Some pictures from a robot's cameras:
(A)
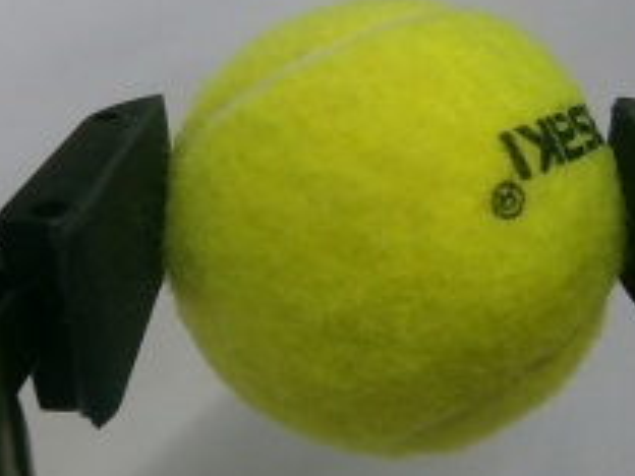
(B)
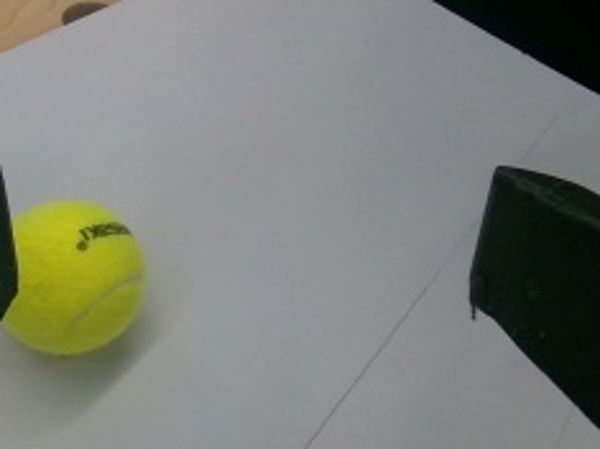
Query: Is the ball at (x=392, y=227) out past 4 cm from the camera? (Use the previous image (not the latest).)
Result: Yes
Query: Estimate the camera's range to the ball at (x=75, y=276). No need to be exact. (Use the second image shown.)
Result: About 20 cm from the camera.
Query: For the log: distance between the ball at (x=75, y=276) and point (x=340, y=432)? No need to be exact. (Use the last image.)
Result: Close to 14 cm.
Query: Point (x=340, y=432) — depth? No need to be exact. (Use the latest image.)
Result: Looks like 26 cm.
